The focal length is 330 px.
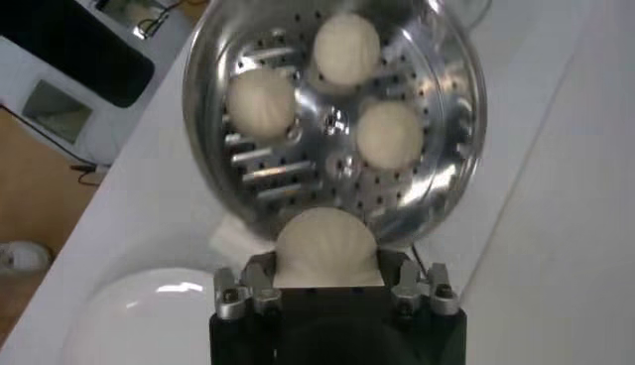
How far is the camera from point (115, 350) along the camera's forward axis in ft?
1.531

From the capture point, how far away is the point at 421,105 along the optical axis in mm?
383

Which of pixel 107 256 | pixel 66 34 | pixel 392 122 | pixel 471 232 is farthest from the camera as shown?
pixel 66 34

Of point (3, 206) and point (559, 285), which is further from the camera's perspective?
point (3, 206)

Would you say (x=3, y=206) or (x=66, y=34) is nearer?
(x=66, y=34)

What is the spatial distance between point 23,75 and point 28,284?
2.372 ft

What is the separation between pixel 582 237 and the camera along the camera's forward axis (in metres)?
0.588

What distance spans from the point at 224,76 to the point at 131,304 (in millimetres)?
353

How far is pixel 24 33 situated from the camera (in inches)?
27.59

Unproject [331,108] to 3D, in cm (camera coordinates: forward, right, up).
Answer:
(38.0, 1.4, 9.2)

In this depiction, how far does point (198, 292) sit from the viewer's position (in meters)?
0.482

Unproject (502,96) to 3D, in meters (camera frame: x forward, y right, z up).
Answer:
(0.584, 0.329, 0.165)

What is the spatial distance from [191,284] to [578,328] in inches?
26.24

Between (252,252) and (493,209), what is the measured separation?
42.1 centimetres

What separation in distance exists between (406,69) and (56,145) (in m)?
1.035

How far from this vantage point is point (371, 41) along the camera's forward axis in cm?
34.7

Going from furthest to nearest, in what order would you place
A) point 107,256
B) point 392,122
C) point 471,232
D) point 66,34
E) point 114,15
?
point 114,15 → point 66,34 → point 471,232 → point 107,256 → point 392,122

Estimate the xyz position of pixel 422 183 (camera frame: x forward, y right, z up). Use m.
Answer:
(0.372, 0.117, 0.005)

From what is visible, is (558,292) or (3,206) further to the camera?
(3,206)

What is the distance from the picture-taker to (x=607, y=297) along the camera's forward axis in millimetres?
585

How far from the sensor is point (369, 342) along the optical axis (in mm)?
127

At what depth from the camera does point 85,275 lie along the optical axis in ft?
1.556

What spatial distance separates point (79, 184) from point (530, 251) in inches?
52.92
